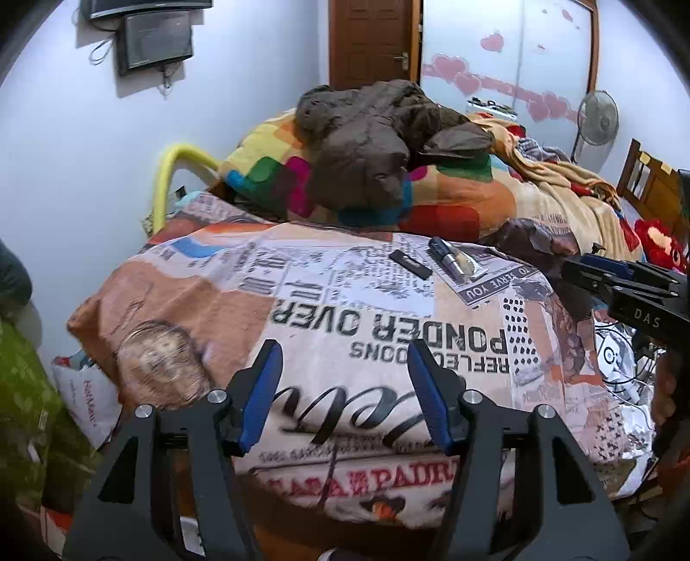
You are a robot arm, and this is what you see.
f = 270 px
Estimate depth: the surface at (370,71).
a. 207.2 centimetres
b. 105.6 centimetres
a.
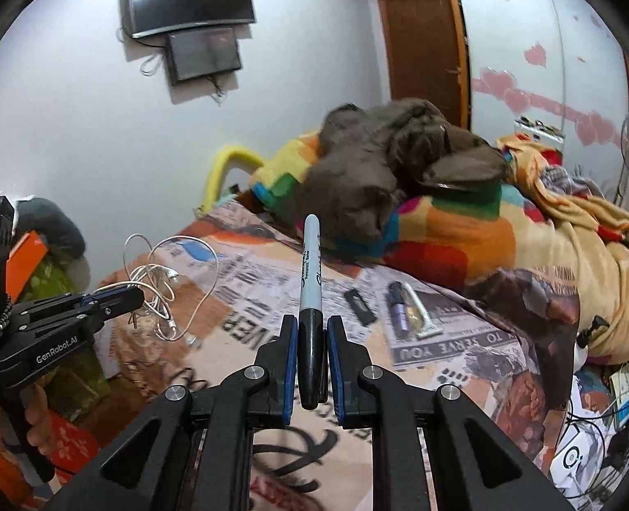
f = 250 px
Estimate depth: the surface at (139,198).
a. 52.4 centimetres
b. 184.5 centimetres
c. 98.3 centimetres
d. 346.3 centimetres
c.
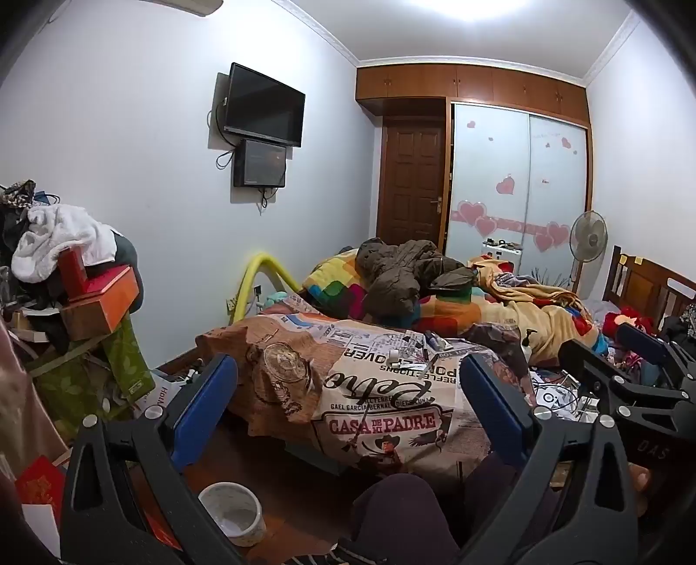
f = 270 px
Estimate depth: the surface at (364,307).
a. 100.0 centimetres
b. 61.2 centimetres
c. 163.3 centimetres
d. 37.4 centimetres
a.
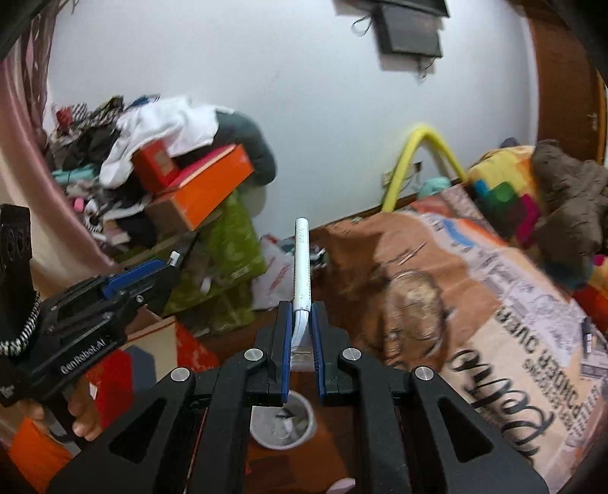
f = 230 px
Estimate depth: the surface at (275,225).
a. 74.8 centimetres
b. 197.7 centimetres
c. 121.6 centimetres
c.
